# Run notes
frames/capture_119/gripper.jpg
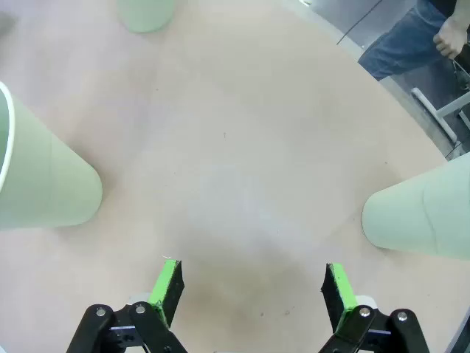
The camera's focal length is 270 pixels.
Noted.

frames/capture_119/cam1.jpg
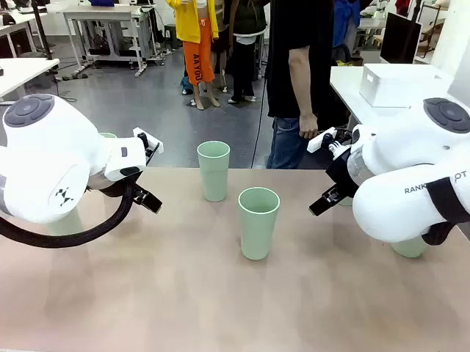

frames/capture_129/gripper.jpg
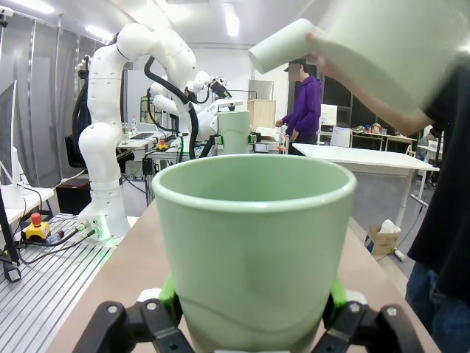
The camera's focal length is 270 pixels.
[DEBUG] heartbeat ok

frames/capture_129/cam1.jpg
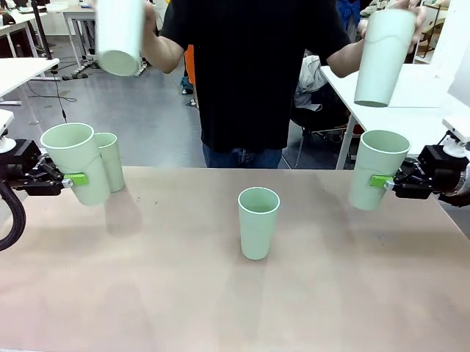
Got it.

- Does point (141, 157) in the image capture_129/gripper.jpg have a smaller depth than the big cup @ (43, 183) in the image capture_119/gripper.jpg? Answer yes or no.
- no
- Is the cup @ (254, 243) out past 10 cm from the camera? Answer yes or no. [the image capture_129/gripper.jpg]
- no
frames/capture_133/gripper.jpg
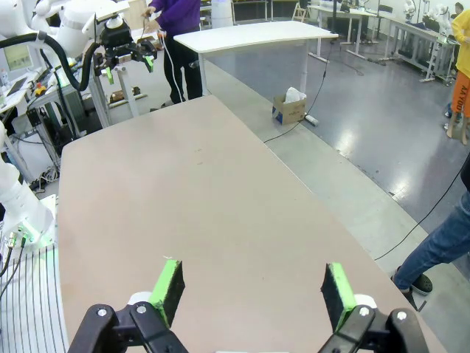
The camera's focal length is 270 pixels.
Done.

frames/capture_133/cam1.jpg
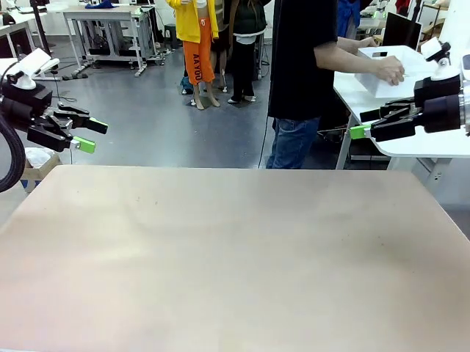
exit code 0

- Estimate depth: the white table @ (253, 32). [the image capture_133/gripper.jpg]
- approximately 178.8 cm
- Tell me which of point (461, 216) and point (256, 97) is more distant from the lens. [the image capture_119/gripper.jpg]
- point (256, 97)
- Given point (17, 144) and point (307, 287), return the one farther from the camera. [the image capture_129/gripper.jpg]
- point (17, 144)
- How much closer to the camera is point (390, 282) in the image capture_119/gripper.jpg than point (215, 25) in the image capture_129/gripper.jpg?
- 349.8 cm
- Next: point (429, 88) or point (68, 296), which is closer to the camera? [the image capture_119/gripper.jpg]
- point (68, 296)
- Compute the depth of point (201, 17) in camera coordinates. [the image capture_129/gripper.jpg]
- approximately 344.8 cm
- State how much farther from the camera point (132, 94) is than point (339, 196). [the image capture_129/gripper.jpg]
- approximately 389.5 cm
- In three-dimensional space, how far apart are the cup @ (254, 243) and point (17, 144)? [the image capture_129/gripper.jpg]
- approximately 364.7 cm
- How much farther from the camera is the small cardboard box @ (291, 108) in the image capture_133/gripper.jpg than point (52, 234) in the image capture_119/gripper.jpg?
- 199.4 cm
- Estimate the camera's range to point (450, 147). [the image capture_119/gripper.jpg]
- approximately 143.3 cm
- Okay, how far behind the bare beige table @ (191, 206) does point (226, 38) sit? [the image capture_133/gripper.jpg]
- approximately 109.7 cm
